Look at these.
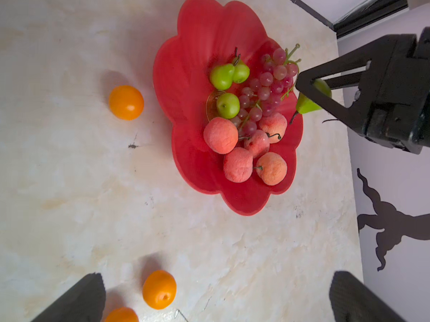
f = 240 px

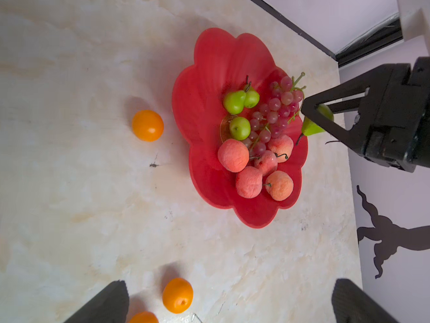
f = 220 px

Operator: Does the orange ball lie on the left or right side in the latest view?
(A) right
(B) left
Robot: B
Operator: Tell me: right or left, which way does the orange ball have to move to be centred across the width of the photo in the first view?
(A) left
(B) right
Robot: B
